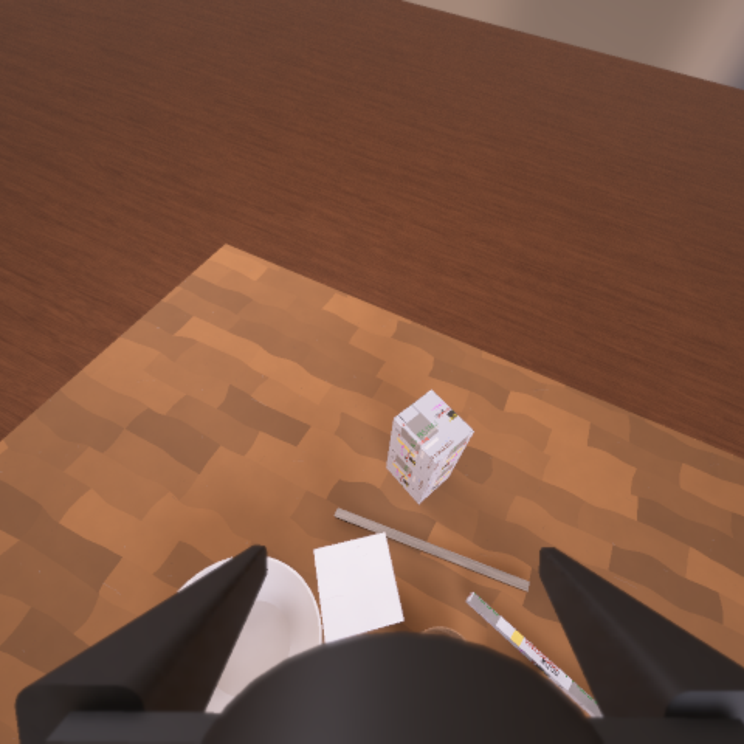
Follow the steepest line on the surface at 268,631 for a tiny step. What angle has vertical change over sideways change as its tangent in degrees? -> 0
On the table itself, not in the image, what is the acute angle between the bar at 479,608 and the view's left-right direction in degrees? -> 42
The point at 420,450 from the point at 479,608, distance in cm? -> 18.7
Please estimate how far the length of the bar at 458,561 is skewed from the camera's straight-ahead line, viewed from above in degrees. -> 71
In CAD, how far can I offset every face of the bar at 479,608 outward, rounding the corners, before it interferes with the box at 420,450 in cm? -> 10.9
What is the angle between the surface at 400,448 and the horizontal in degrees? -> 90
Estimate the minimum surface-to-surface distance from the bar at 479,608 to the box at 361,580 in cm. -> 8.4
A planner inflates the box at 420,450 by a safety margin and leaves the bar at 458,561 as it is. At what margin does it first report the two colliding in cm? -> 3.9
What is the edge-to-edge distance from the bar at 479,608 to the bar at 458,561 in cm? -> 2.2
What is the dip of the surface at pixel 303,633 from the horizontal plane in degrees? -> 55
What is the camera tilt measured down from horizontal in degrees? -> 57
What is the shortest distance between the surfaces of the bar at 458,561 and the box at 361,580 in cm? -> 2.7
